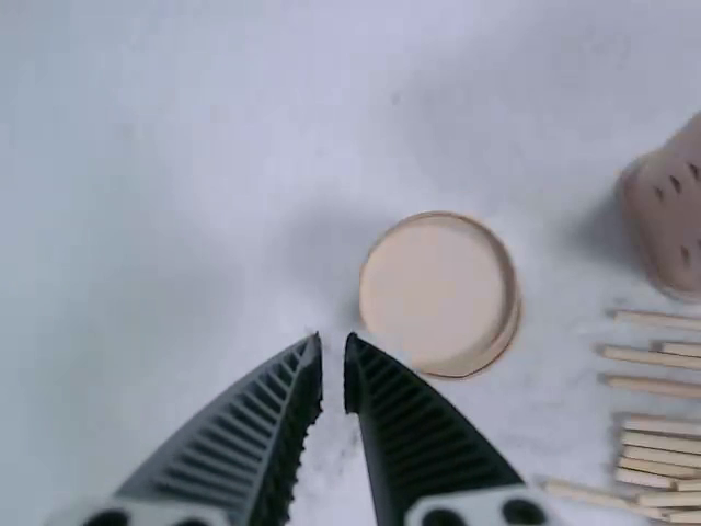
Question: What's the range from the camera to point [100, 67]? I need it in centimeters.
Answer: 32.2 cm, roughly.

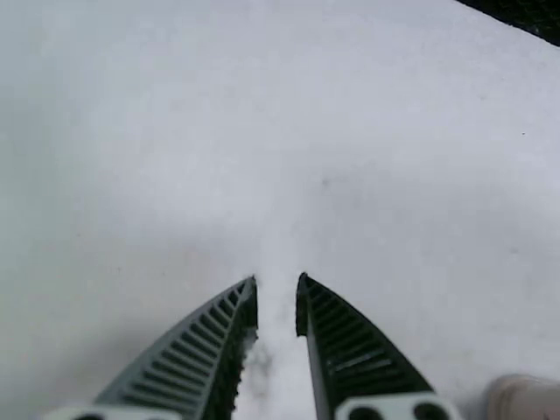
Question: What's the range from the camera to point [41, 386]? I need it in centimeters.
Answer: 14.5 cm, roughly.

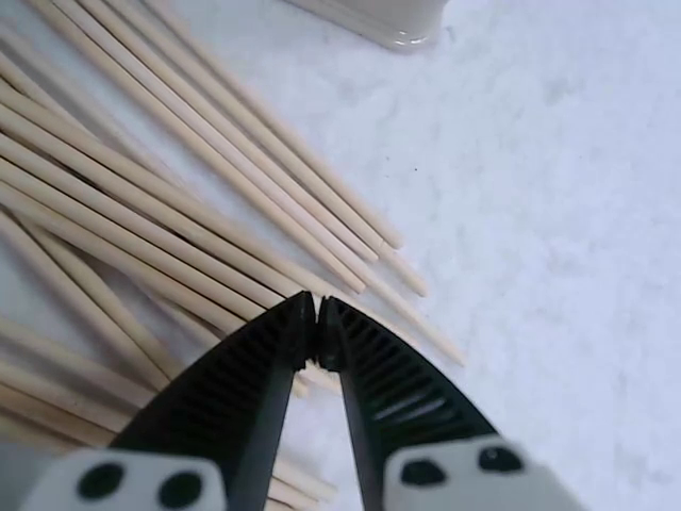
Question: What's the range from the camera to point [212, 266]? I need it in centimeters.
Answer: 15.5 cm, roughly.

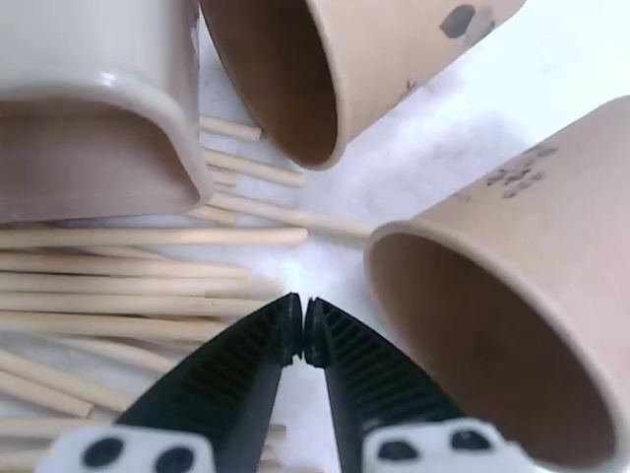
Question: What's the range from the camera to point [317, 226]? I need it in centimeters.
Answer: 15.8 cm, roughly.

